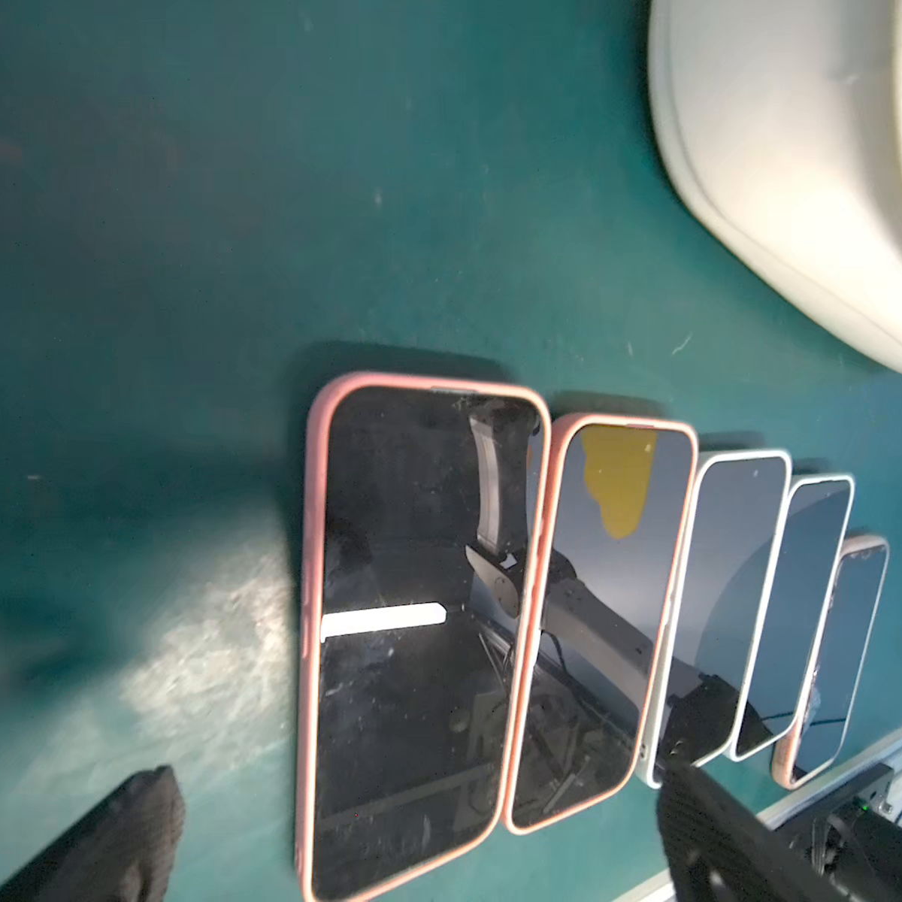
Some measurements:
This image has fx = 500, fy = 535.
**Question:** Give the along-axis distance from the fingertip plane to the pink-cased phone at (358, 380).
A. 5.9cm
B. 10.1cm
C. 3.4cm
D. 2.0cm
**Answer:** A

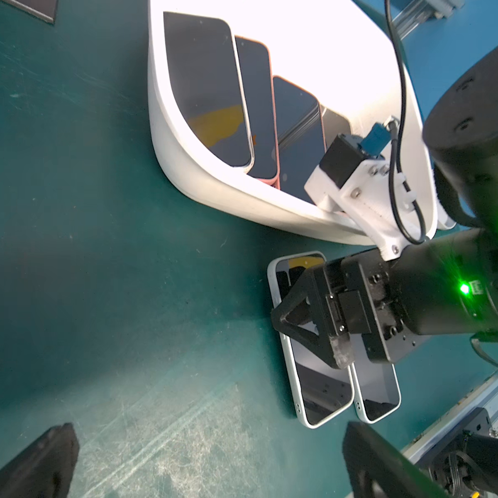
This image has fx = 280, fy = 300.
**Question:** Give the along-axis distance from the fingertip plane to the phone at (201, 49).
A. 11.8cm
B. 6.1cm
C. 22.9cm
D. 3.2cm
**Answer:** C

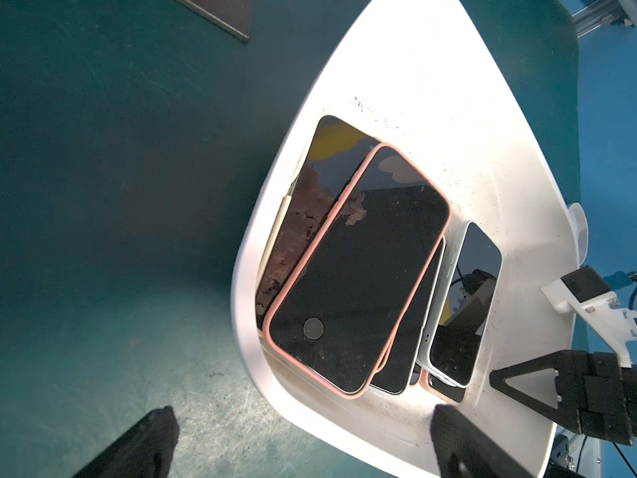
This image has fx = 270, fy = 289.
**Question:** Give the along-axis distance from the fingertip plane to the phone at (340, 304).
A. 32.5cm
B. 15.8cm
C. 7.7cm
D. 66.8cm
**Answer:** C

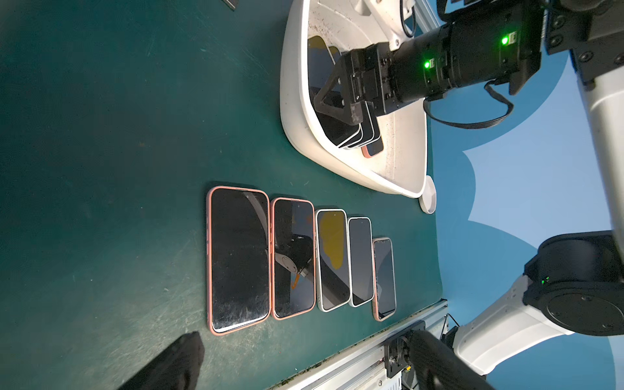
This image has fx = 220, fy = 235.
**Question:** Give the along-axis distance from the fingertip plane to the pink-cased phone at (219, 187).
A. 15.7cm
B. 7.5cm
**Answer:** A

